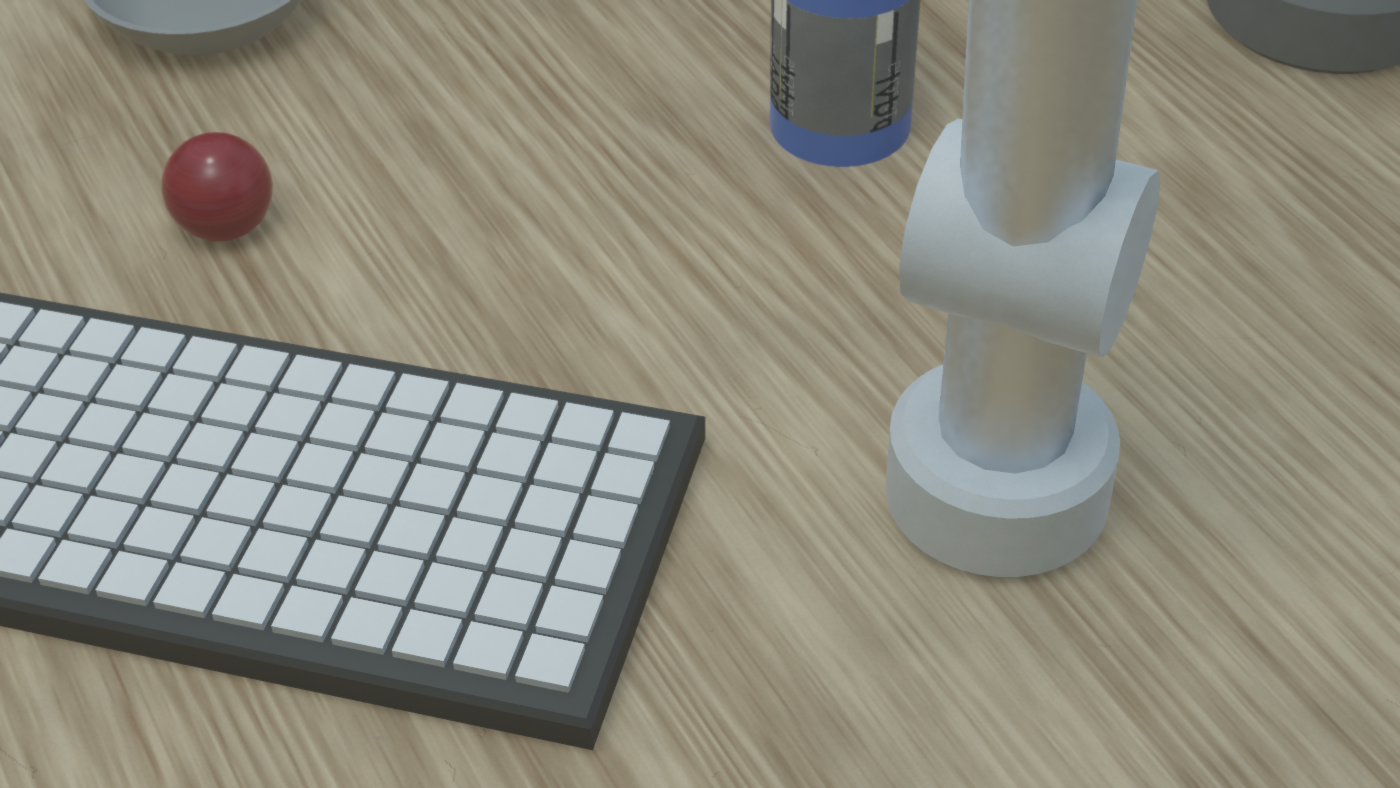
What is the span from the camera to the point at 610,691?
605mm

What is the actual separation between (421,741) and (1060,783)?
0.606 ft

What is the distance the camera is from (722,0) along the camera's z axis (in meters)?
0.872

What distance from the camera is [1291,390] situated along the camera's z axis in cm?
70.0

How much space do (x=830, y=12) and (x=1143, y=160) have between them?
141 mm

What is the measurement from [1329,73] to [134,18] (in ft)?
1.606

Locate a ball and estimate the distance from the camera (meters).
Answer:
(217,186), 0.735 meters

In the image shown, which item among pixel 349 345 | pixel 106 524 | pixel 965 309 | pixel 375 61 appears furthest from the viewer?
pixel 375 61

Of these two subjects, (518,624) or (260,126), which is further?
(260,126)

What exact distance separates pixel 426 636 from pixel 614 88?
298 millimetres

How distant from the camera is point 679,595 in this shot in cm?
63.9

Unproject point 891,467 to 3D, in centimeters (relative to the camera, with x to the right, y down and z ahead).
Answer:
(6.0, 2.3, 64.7)

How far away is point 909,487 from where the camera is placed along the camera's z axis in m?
0.635

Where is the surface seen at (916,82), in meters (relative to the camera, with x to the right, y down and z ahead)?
(0.087, -0.125, 0.829)

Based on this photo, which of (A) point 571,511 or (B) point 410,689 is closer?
(B) point 410,689

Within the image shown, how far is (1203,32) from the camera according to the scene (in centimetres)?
85.1

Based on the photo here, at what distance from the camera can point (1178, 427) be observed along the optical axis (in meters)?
0.688

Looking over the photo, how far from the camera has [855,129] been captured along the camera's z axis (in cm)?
77.8
